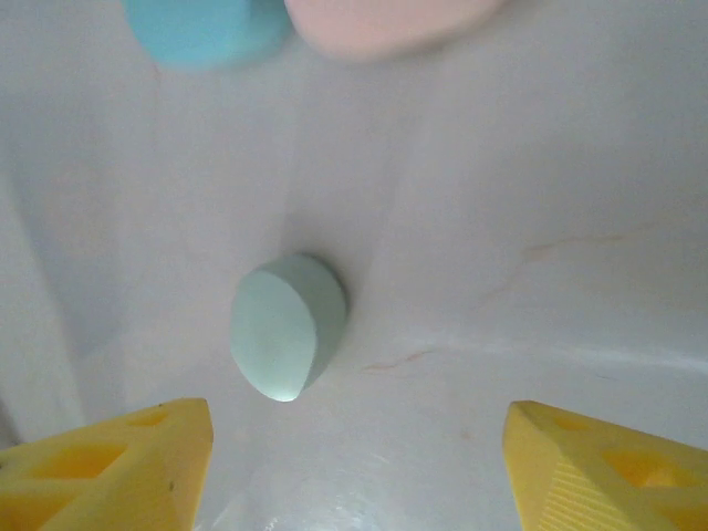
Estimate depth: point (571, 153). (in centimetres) 10.8 cm.
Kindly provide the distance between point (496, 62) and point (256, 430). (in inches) 8.3 in.
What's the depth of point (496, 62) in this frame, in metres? 0.110 m.
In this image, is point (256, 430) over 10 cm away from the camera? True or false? True.
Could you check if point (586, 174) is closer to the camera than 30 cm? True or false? True.
